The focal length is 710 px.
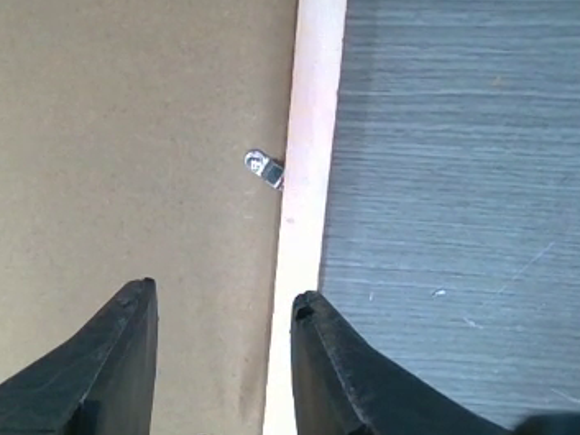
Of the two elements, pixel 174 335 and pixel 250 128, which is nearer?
pixel 250 128

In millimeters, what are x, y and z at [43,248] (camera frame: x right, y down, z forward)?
(-99, 13, 279)

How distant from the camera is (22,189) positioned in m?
0.272

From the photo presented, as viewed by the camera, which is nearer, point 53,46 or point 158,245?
point 53,46

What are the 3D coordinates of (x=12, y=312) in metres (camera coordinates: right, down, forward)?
(-0.117, 0.040, 0.290)

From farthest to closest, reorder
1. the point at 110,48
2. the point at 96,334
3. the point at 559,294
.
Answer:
the point at 559,294 > the point at 110,48 > the point at 96,334

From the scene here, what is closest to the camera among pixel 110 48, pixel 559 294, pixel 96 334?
pixel 96 334

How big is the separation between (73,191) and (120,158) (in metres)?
0.024

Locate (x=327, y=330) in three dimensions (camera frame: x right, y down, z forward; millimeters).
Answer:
(6, 18, 117)

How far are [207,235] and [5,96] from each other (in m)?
0.093

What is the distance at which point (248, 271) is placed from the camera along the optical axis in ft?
0.911

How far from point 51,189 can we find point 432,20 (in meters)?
0.155

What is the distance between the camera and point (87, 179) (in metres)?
0.269

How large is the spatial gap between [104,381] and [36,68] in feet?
0.646

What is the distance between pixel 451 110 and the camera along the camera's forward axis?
0.261 metres

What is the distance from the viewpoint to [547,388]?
287 mm

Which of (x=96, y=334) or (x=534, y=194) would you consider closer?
(x=96, y=334)

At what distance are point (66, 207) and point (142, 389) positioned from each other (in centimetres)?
16.4

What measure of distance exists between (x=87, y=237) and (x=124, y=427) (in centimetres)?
18.1

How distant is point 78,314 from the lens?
0.945ft

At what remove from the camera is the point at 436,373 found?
0.950ft

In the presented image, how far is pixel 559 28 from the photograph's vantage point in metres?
0.250

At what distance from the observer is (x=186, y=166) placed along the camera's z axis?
266 millimetres
